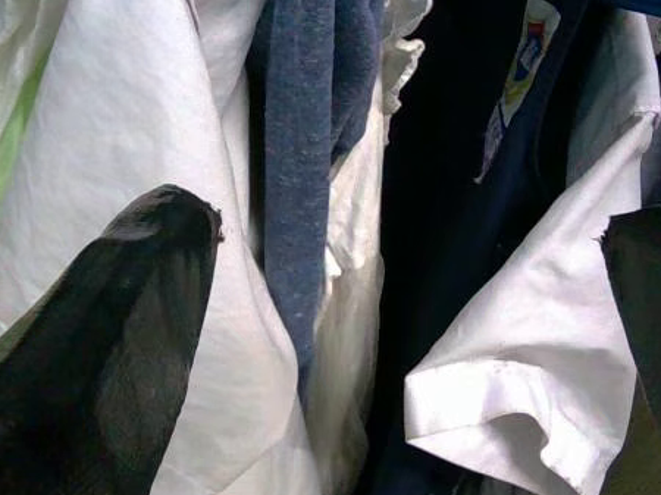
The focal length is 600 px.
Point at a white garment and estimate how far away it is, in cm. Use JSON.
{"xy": [519, 397], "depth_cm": 27.4}
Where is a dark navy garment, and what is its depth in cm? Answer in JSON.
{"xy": [404, 486], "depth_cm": 39.1}
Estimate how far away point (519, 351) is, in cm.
27.1
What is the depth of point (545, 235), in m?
0.256
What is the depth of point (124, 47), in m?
0.152
